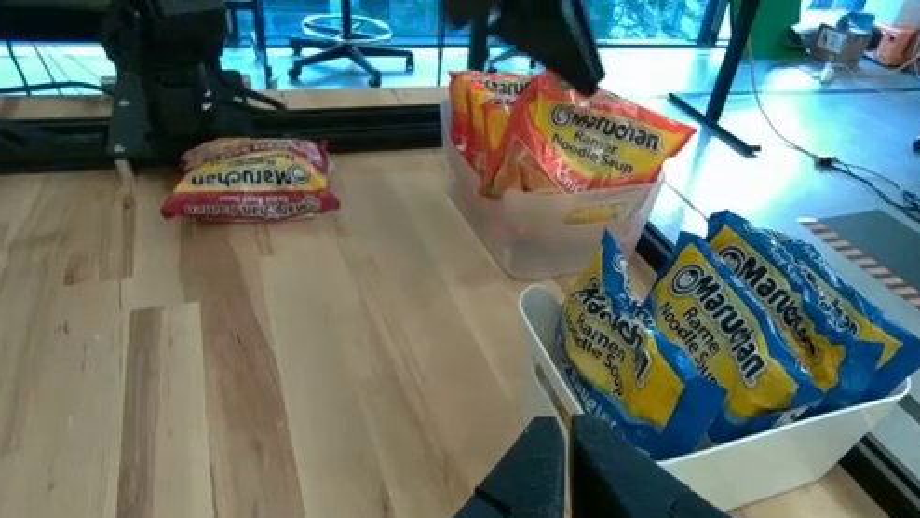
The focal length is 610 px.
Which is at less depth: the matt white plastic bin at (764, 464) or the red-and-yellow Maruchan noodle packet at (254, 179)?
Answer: the matt white plastic bin
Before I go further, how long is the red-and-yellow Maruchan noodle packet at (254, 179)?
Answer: 11.4 centimeters
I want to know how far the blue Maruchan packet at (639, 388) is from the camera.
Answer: 28.2 centimeters
